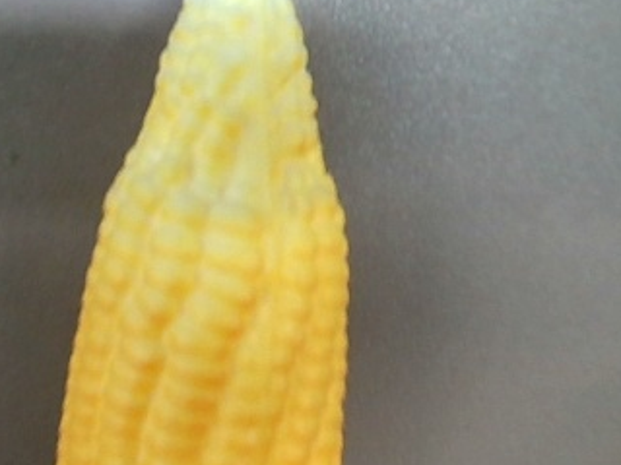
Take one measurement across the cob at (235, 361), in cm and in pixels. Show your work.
Real size ≈ 4.4 cm
Endpoints: (72, 350), (347, 370)
Size in the image = √((347 - 72)² + (370 - 350)²) = 276 px
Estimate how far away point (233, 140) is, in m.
0.110
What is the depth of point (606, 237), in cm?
14.3
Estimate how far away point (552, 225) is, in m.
0.142
